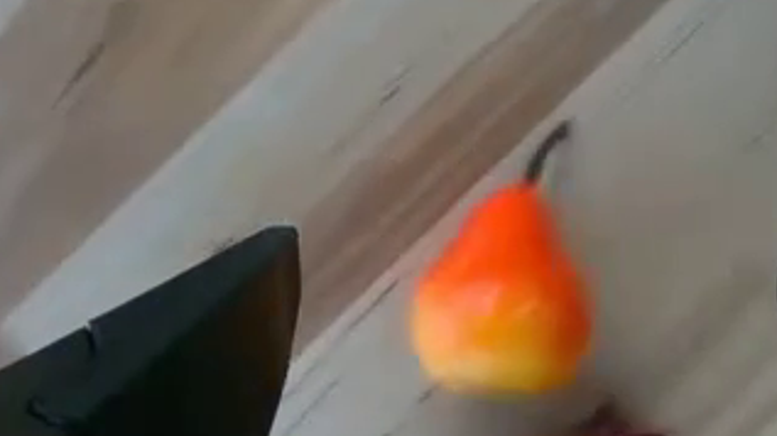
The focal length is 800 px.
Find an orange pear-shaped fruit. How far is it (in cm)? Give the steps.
Position in the image: (498, 317)
Edge pixels: (426, 272), (567, 255)
Apparent size = sqrt((567 - 426)**2 + (272 - 255)**2) = 142 px
True size ~ 2.4 cm
Depth = focal length * true size / apparent size = 800 * 2.4 / 142 = 13.5 cm
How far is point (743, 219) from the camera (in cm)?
15.8
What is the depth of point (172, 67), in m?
0.147
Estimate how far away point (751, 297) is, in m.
0.160
